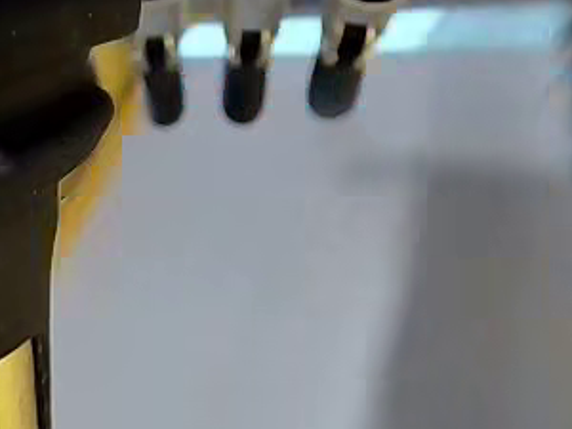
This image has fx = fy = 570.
Question: What's the camera's distance to point column 37, row 424?
Answer: 81 millimetres.

Question: Please tell me the depth of point column 31, row 189 as seen from the camera.
Answer: 57 millimetres.

Question: i need the depth for point column 81, row 147
Answer: 63 millimetres.

Question: How far into the scene is point column 46, row 103, counting from the camera?
Answer: 59 millimetres.

Question: Estimate depth: point column 18, row 296.
Answer: 63 millimetres.

Question: From where this photo was taken, how far away is point column 8, row 428?
Answer: 72 millimetres.

